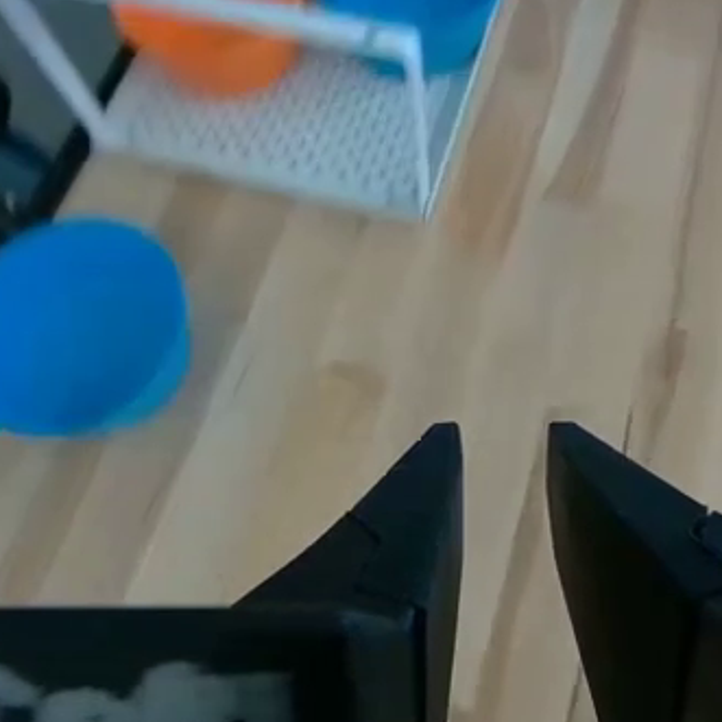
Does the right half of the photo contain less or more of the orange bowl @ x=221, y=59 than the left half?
Less
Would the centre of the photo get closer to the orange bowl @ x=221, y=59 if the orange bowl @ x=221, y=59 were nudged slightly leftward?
No
